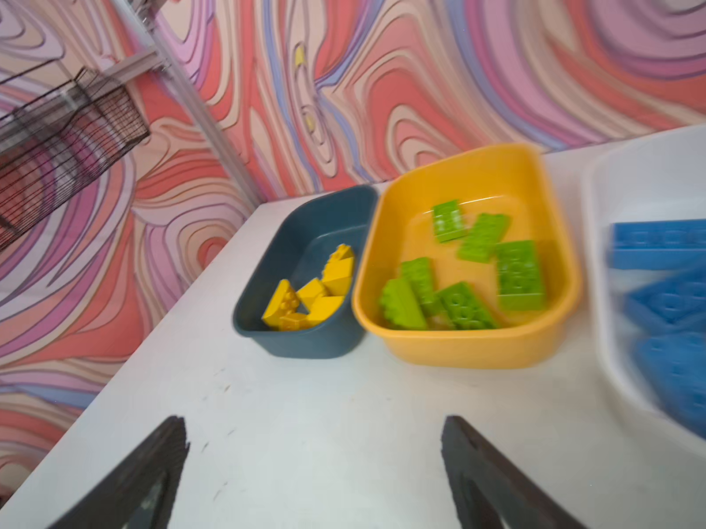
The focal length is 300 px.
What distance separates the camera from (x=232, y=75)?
22.98 inches

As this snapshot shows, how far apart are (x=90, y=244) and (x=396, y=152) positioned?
60.3 centimetres

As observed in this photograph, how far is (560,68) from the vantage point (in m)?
0.399

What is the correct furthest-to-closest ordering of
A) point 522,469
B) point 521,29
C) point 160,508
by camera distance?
point 521,29 → point 522,469 → point 160,508

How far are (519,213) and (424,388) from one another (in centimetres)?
21.8

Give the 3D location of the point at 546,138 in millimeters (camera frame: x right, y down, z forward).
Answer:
(259, -162, 453)

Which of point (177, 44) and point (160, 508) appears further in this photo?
point (177, 44)

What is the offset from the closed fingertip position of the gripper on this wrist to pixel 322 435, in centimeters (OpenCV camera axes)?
(-1.5, 9.9, 18.2)

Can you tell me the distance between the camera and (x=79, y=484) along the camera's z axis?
0.343m

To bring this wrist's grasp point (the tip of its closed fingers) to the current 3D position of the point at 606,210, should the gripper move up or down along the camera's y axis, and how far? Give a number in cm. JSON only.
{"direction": "up", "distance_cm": 9.6}

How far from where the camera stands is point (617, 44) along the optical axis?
0.370 m

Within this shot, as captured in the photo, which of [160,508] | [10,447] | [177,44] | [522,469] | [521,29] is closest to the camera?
[160,508]

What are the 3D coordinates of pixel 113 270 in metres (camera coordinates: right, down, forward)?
(-0.487, 0.011, 0.536)

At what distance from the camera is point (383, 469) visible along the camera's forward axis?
0.786 feet

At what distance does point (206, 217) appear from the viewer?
2.287 ft

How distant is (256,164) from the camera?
732mm

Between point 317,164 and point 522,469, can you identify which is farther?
point 317,164

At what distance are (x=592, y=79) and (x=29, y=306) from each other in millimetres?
880

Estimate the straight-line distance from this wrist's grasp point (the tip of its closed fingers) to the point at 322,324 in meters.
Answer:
0.184

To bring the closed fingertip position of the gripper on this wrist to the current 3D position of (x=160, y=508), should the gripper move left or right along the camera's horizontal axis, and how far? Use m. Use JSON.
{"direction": "left", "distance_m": 0.036}

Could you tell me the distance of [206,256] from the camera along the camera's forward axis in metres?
0.700

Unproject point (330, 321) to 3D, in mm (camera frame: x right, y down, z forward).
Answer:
(-24, 50, 277)

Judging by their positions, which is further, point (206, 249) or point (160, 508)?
point (206, 249)

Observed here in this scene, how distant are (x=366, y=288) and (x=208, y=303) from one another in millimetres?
369

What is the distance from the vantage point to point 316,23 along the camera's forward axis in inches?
18.27

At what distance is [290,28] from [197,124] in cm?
33.3

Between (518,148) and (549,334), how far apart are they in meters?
0.209
